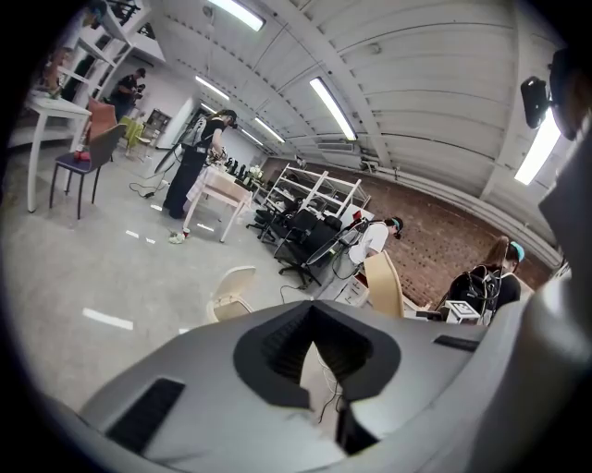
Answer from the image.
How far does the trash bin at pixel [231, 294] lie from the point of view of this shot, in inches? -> 23.2
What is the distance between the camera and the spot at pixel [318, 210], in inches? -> 127.8
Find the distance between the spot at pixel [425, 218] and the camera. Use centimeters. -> 189.3
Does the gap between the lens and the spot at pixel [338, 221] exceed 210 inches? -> No
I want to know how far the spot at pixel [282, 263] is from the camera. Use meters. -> 2.191
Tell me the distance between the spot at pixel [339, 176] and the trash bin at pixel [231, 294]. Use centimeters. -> 351.5
